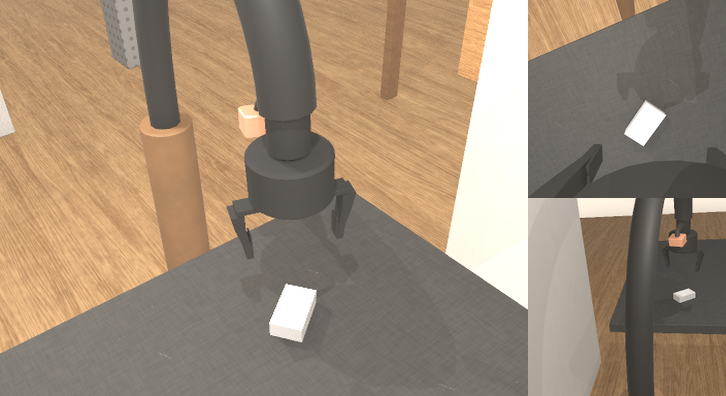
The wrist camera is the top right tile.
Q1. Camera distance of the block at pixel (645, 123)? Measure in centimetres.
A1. Looks like 18.8 centimeters.

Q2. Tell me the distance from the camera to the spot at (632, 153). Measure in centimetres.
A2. Estimated at 21.9 centimeters.

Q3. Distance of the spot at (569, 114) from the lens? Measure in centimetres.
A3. I'd estimate 21.9 centimeters.

